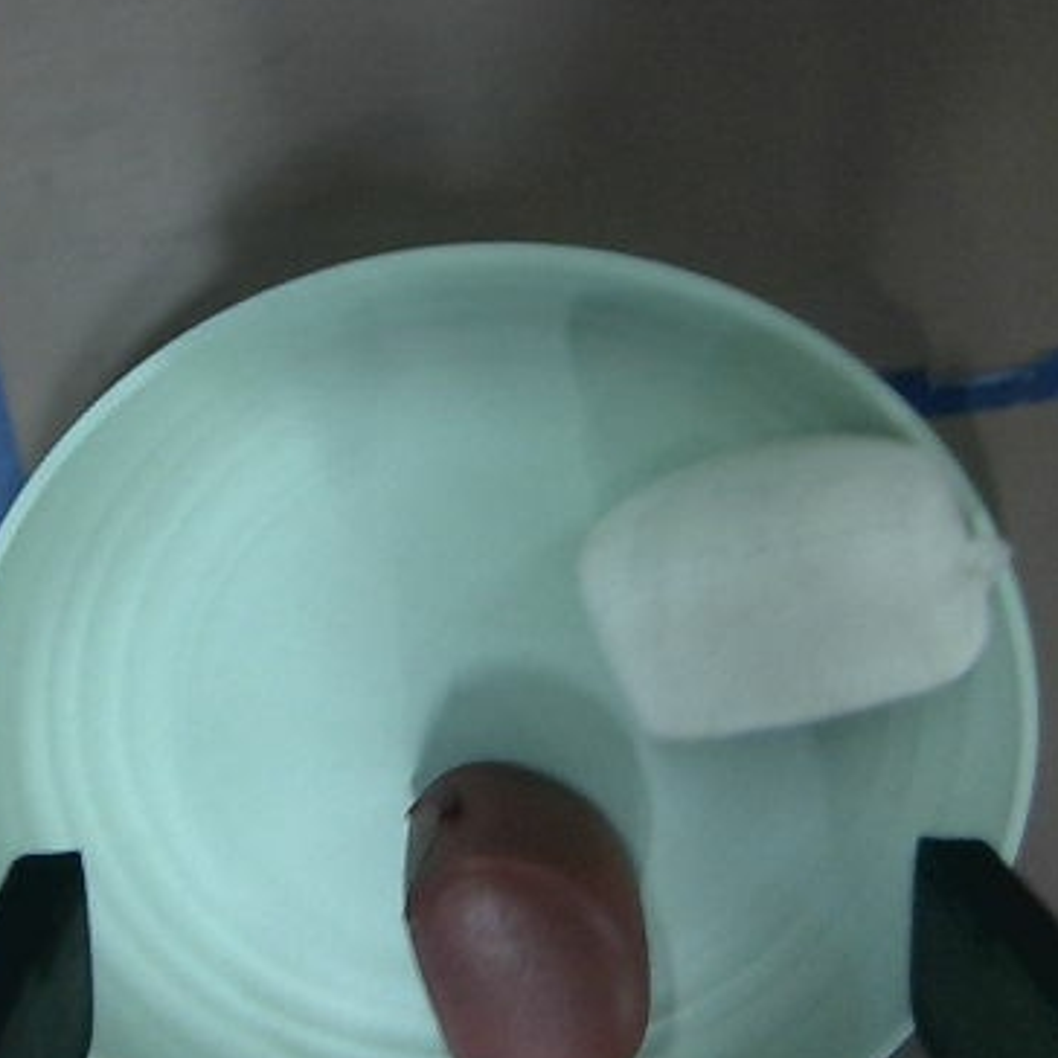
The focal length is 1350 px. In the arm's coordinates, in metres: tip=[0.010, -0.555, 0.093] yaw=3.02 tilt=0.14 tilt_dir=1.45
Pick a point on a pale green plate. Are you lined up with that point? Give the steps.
Pale green plate: pixel (277, 591)
Going straight down, the gripper lands at: (452, 568)
Offset right in the image ~ -0.034 m
Offset up in the image ~ -0.004 m
Image right, in the arm's axes = (cos(yaw), sin(yaw)) = (cos(3.02), sin(3.02)) = (-0.993, 0.121)
Image up, in the arm's axes = (-sin(yaw), cos(yaw)) = (-0.121, -0.993)
Move = offset right * image right + offset up * image up = -0.034 * (-0.993, 0.121) + (-0.004) * (-0.121, -0.993) = (0.034, 0.000) m
Target = tip + move = (0.010, -0.555) + (0.034, 0.000) = (0.044, -0.555) m
Length of the move = sqrt(0.034**2 + 0.000**2) = 0.034 m
Lined up (within 0.02 m)? 0.034 >= 0.02, so no
